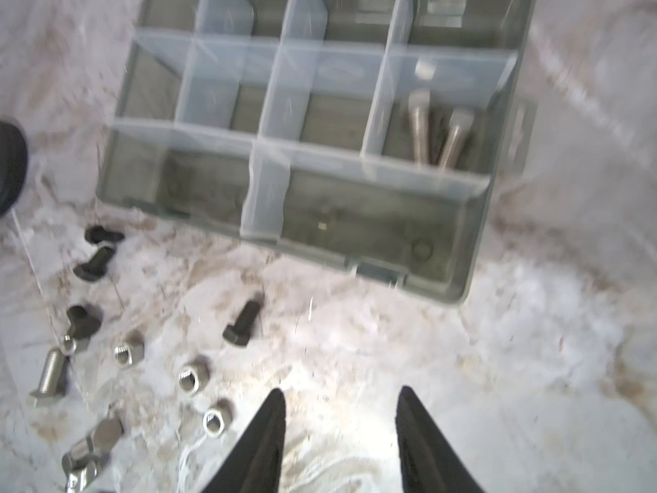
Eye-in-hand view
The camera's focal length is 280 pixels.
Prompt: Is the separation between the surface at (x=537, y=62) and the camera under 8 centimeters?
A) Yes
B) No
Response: B

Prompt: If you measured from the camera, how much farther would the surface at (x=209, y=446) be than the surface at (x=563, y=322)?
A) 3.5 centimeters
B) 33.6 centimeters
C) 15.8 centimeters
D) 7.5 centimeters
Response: D

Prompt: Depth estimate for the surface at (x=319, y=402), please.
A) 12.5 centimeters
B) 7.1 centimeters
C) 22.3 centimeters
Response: C

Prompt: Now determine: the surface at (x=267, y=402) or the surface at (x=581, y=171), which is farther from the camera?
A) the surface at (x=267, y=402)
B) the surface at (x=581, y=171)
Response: B

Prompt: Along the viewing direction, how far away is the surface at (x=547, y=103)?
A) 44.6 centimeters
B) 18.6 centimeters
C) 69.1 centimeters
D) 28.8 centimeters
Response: B

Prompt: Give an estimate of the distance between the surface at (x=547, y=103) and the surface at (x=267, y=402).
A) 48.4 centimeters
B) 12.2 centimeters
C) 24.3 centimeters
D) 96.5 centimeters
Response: C

